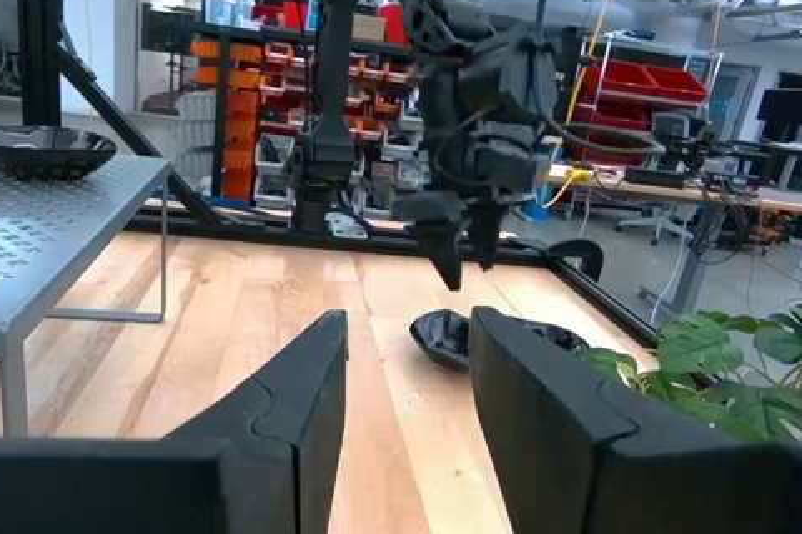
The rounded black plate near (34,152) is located 34 cm from the end effector's fingertips.
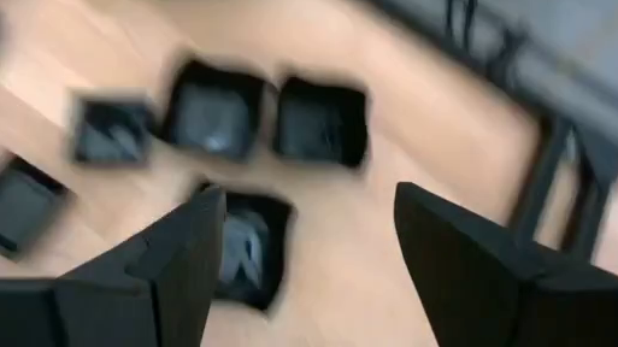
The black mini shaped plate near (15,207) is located 28 cm from the end effector's fingertips.
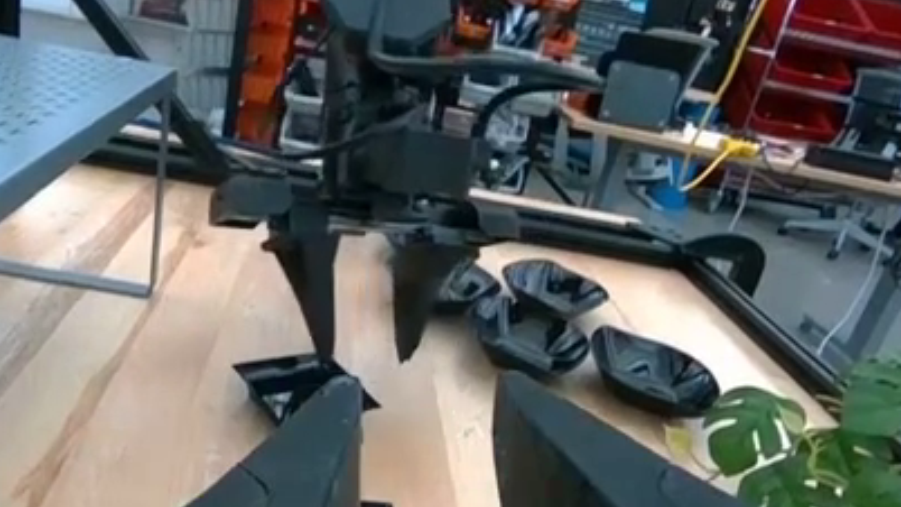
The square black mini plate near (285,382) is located 31 cm from the end effector's fingertips.
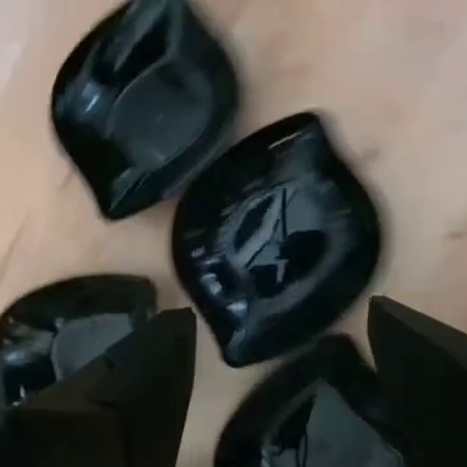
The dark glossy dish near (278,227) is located 7 cm from the end effector's fingertips.
